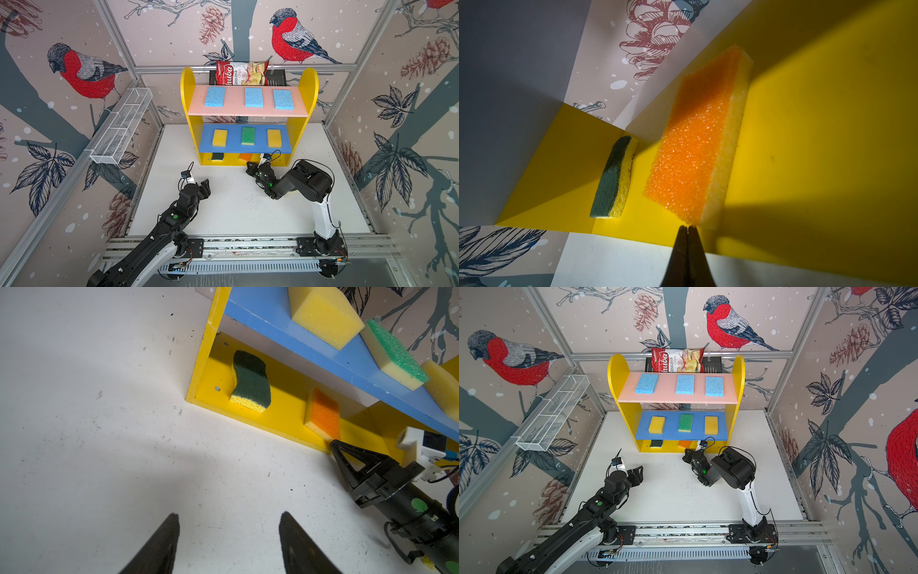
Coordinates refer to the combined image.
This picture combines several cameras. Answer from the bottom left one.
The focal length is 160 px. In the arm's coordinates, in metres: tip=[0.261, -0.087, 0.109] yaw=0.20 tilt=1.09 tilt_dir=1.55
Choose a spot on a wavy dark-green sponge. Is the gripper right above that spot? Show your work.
Wavy dark-green sponge: pixel (250, 380)
Where the gripper would land: (189, 531)
Error right in the image ≈ 0.069 m
Error up in the image ≈ 0.204 m
Image right, in the arm's axes = (cos(yaw), sin(yaw)) = (cos(0.20), sin(0.20)) = (0.980, 0.199)
Image up, in the arm's axes = (-sin(yaw), cos(yaw)) = (-0.199, 0.980)
Move = error right × image right + error up × image up = 0.069 × (0.980, 0.199) + 0.204 × (-0.199, 0.980) = (0.027, 0.214) m
Target = tip + move = (0.261, -0.087) + (0.027, 0.214) = (0.288, 0.127) m
Length of the move = √(0.027² + 0.214²) = 0.216 m
Lined up (within 0.02 m)? 0.216 ≥ 0.02, so no
